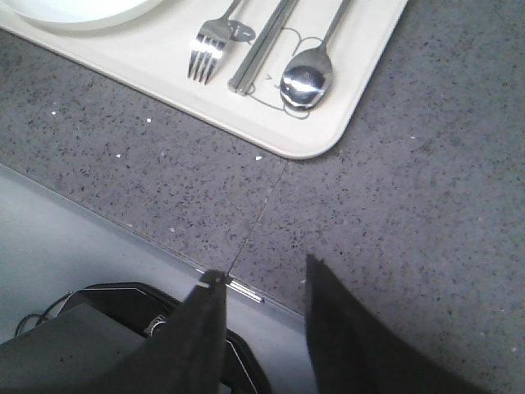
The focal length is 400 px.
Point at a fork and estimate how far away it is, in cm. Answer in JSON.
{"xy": [208, 44], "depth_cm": 31.4}
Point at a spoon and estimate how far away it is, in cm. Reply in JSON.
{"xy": [307, 80], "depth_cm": 30.1}
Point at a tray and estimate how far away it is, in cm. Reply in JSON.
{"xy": [143, 52], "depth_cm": 32.3}
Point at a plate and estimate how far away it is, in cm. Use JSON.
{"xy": [59, 14], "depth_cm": 33.4}
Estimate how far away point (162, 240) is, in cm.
27.6
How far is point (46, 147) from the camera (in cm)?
30.1
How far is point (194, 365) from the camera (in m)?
0.072
